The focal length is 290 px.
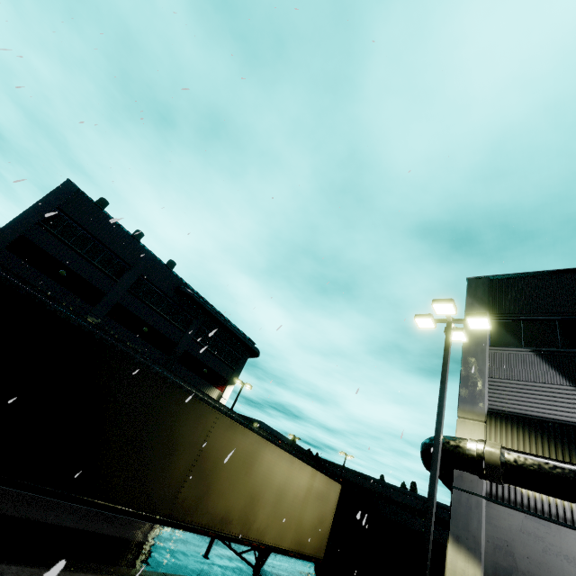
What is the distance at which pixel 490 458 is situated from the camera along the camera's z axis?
916cm

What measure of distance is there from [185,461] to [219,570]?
5.49 m

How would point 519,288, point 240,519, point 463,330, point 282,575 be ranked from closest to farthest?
point 240,519 < point 463,330 < point 282,575 < point 519,288

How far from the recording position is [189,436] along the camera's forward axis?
731cm

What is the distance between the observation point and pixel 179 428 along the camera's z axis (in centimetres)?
713

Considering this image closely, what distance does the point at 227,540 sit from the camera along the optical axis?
25.8 ft

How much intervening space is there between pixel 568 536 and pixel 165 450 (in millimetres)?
11665

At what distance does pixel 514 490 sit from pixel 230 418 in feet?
31.9

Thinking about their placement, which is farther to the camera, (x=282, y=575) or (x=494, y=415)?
(x=282, y=575)

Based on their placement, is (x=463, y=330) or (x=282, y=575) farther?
(x=282, y=575)

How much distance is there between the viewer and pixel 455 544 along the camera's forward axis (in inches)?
368

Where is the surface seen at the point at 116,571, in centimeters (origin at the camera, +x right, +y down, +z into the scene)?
(-357, 590, 600)

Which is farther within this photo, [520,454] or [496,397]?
[496,397]

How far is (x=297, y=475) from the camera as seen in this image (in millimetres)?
10164

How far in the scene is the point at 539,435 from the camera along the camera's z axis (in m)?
10.1

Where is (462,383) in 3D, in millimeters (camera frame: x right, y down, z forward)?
(7464, 4108, 12344)

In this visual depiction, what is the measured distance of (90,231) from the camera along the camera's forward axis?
958 inches

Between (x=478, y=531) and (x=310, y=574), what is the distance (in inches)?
377

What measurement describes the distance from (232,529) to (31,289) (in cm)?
792

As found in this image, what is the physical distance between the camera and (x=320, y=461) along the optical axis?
233 feet

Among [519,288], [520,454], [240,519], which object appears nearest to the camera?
[240,519]

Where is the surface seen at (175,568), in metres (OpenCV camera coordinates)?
(-3.19, 7.92, 8.13)

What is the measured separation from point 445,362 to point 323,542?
8.26 m
